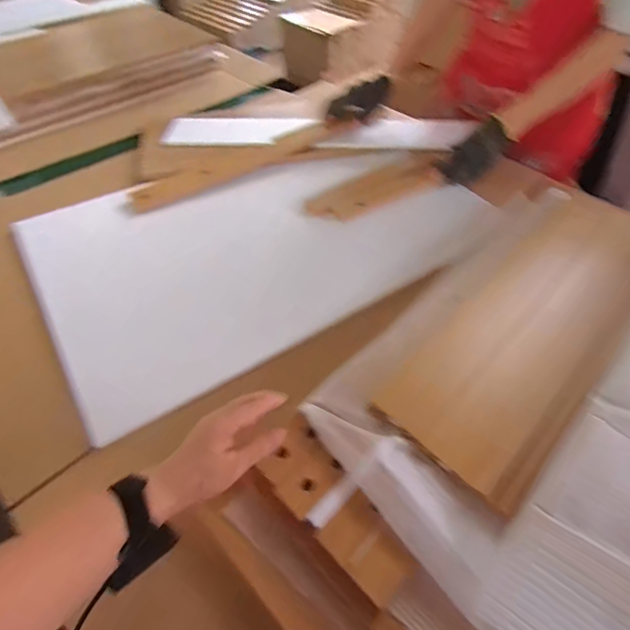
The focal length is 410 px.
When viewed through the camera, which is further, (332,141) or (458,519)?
(332,141)

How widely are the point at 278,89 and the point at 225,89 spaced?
0.750 feet

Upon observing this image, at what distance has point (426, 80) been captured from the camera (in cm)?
115.7

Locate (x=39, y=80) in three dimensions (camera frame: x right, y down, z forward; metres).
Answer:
(-1.006, -0.856, 1.448)

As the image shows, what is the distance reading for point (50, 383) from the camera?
0.850m

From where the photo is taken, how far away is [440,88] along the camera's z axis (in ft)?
3.753

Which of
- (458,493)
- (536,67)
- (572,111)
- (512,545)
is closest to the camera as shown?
(512,545)

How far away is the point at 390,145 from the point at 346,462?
83.9 cm

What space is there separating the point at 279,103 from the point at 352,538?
1.236m

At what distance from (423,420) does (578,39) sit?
811mm

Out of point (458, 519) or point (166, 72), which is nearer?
point (458, 519)

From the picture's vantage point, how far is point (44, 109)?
1147 mm

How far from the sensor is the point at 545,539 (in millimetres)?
439

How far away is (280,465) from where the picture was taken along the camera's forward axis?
49.1cm

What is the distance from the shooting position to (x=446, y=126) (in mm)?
1066

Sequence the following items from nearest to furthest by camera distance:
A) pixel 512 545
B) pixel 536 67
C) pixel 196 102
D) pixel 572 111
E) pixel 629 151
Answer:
pixel 512 545 < pixel 536 67 < pixel 572 111 < pixel 629 151 < pixel 196 102

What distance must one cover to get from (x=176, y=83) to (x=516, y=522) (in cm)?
153.2

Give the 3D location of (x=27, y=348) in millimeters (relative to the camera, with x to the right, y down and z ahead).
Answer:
(-579, 67, 801)

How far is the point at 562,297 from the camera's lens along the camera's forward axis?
959 mm

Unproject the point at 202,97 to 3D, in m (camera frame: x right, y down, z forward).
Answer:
(-0.402, -0.770, 1.437)

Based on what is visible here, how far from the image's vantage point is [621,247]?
2.819ft

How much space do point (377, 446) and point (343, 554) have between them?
0.122 m

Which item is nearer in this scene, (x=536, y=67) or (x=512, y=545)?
(x=512, y=545)
